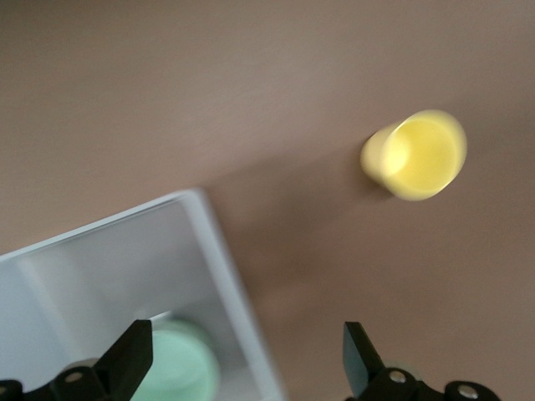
> How far ahead, along the approach direction, is the cup near (413, 156) from the gripper fingers? Tell me briefly.
About 220 millimetres, forward only.
> Left or right of the gripper: the cup near (413, 156)? Tell me briefly.
Right, no doubt.
